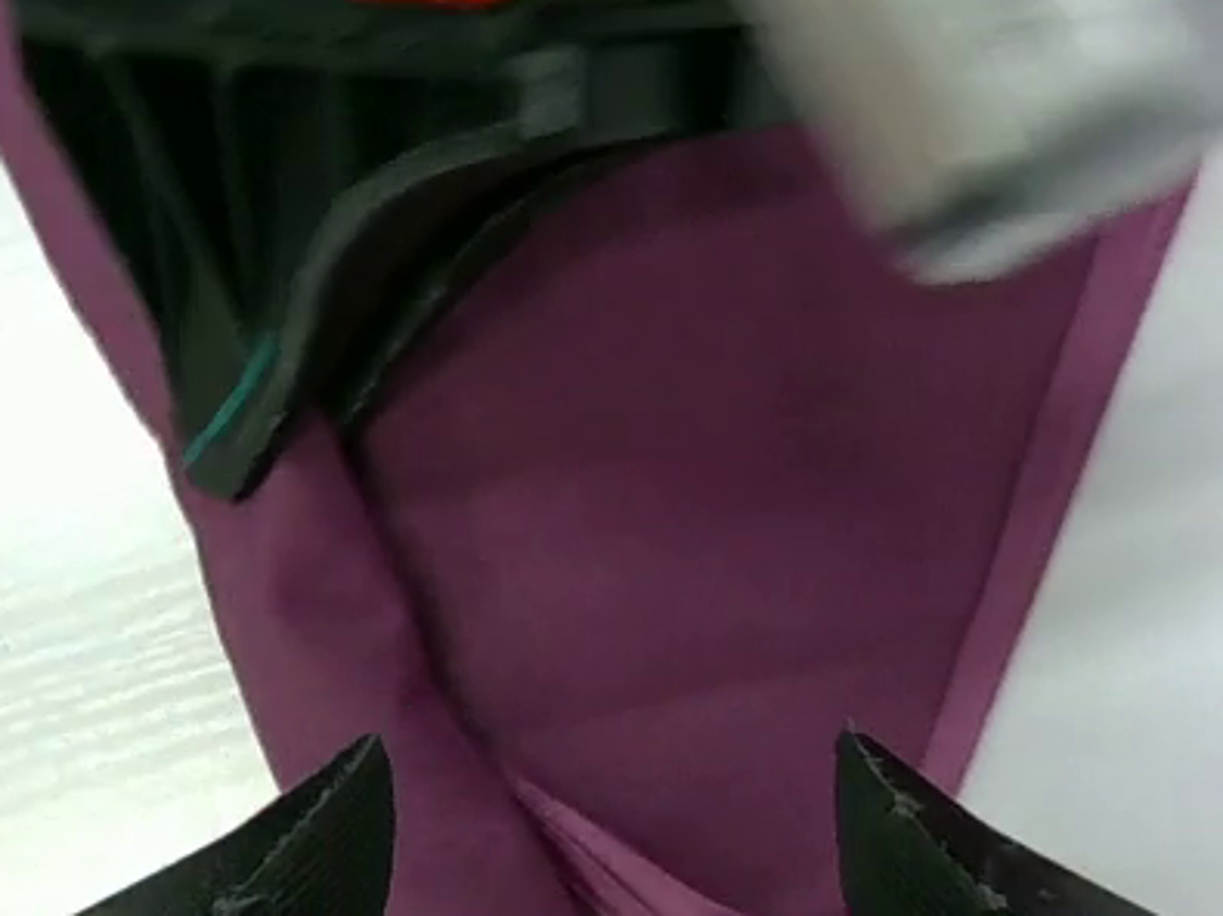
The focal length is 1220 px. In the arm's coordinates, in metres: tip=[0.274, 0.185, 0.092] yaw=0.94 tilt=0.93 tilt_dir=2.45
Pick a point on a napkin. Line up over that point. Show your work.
Napkin: at (692, 521)
Where the gripper would land: (578, 747)
Error right in the picture ~ 0.022 m
Error up in the picture ~ 0.043 m
Picture right, in the arm's axes = (cos(yaw), sin(yaw)) = (cos(0.94), sin(0.94)) = (0.590, 0.808)
Picture up, in the arm's axes = (-sin(yaw), cos(yaw)) = (-0.808, 0.590)
Move = error right * picture right + error up * picture up = 0.022 * (0.590, 0.808) + 0.043 * (-0.808, 0.590) = (-0.022, 0.043) m
Target = tip + move = (0.274, 0.185) + (-0.022, 0.043) = (0.252, 0.228) m
Distance to move = sqrt((-0.022)**2 + 0.043**2) = 0.048 m
Lined up before moving (within 0.02 m)? 0.048 >= 0.02, so no
